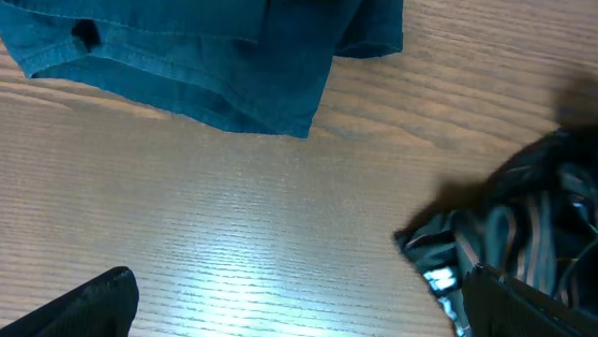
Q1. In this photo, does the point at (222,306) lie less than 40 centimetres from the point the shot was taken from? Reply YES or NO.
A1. YES

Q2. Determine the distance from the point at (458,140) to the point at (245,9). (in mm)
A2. 203 millimetres

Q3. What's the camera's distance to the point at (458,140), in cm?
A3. 29.8 centimetres

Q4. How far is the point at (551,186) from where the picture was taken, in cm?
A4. 28.4 centimetres

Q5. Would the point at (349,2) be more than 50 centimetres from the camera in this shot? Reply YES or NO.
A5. NO

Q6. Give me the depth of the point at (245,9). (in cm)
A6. 22.9 centimetres

